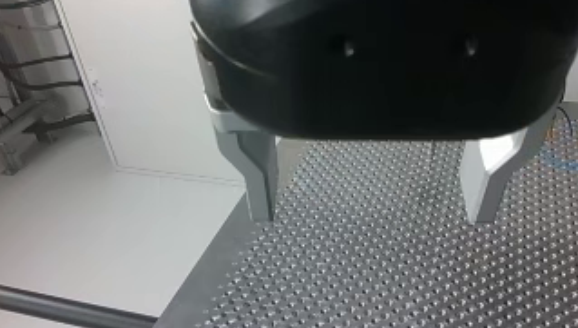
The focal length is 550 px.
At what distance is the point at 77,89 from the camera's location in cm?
230.2

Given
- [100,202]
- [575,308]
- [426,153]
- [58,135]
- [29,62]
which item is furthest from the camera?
[58,135]

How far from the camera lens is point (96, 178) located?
2.176m

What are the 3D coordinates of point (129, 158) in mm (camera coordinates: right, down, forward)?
(-593, -19, 2119)

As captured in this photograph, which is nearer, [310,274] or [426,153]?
[310,274]

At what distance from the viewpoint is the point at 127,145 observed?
6.831 feet

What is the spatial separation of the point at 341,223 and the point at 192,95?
3.940 feet

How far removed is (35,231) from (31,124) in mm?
556

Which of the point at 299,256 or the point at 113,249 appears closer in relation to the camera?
the point at 299,256

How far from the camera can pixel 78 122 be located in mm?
2373

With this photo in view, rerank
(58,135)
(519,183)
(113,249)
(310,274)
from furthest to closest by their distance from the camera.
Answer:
(58,135) > (113,249) > (519,183) > (310,274)

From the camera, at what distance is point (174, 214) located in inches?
76.29

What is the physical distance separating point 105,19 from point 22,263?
0.815 m

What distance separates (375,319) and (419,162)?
0.324m

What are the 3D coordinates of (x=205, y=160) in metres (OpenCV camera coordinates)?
(-0.297, -0.012, 2.002)

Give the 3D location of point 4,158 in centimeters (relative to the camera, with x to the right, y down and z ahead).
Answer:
(-108.7, -1.9, 221.6)

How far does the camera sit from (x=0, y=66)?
2221 millimetres

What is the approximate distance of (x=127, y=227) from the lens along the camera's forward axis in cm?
190.8

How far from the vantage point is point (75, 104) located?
2356 mm

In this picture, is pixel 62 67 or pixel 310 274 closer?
pixel 310 274

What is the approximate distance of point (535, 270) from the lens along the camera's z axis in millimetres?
637

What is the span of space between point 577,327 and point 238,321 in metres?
0.370

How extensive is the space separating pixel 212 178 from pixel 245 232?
1311 millimetres
